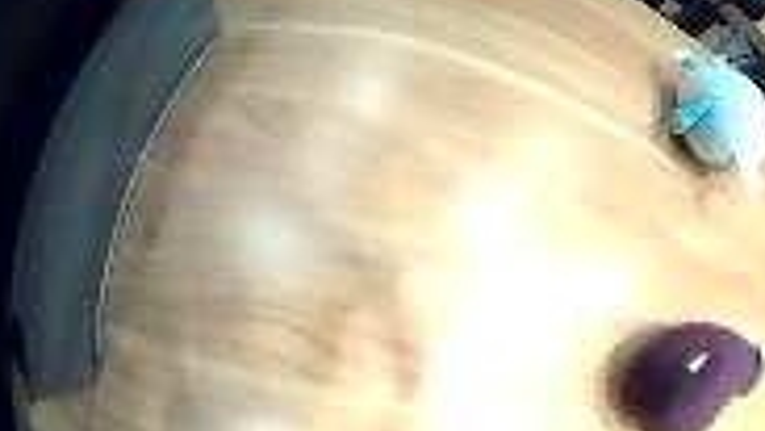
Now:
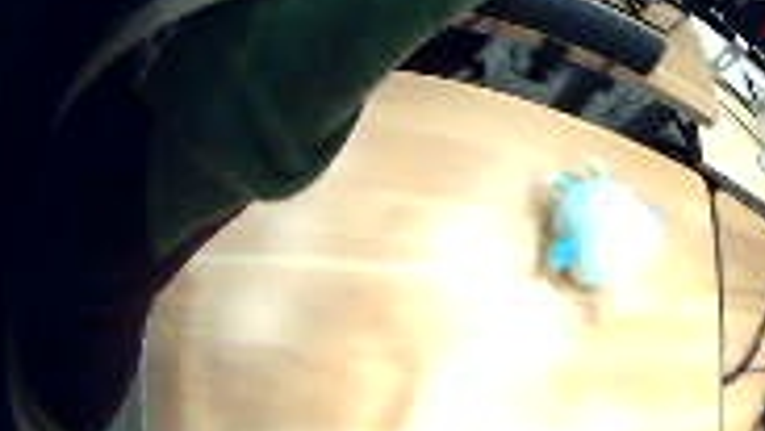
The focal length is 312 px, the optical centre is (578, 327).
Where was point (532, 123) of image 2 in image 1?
[653, 25]
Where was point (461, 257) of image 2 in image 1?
[581, 94]
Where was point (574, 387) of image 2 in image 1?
[676, 268]
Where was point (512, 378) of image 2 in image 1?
[617, 232]
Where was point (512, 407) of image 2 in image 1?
[612, 265]
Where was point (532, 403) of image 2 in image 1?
[634, 269]
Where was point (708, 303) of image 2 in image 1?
out of view
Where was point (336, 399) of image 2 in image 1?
[398, 189]
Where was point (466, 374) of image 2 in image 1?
[569, 208]
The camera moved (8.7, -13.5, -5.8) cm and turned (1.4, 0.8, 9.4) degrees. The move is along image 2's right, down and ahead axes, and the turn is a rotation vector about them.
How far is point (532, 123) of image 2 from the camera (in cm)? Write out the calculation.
Same point in image 1: (653, 25)
Lens distortion: too large to triangulate
Depth by eye: about 37.1 cm
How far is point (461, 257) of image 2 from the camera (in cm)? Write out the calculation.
Same point in image 1: (581, 94)
Lens distortion: too large to triangulate
Depth by eye: about 31.3 cm
